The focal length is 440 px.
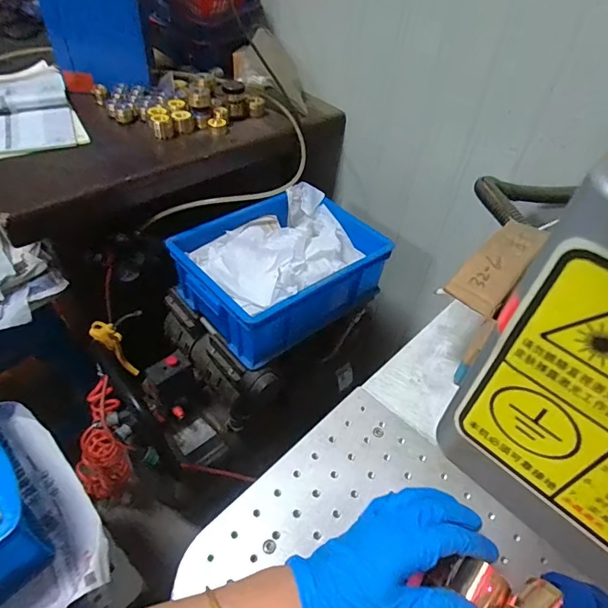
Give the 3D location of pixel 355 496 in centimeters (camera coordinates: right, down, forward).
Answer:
(4.7, 17.6, 39.7)

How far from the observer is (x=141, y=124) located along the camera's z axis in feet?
2.67

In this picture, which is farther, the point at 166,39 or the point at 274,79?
the point at 166,39

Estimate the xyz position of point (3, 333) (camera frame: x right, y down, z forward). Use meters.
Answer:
(-0.517, 0.051, 0.750)

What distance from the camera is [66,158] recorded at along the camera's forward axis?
72.9 cm

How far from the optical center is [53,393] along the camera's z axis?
1.18 meters

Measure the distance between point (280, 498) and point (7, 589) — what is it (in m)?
0.25

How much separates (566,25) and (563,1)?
3.2 centimetres

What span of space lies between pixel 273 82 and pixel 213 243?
34.8 centimetres

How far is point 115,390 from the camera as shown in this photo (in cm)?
91.9

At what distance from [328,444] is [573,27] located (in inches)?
27.69

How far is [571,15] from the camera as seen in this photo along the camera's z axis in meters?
0.64

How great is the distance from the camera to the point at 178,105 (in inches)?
32.36

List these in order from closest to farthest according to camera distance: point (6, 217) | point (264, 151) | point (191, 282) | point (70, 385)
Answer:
1. point (6, 217)
2. point (191, 282)
3. point (264, 151)
4. point (70, 385)

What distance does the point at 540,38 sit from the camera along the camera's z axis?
2.201 ft

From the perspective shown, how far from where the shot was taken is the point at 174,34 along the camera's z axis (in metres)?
0.96

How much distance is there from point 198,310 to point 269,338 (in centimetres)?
18.5

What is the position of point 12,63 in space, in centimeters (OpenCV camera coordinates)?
(-59.2, -48.9, 88.6)

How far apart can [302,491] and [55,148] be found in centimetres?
68.6

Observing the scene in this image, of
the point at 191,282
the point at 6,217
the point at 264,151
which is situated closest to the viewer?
the point at 6,217

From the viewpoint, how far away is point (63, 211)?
676 mm

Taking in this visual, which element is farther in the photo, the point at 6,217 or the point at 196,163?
the point at 196,163

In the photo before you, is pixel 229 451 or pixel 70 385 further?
pixel 70 385
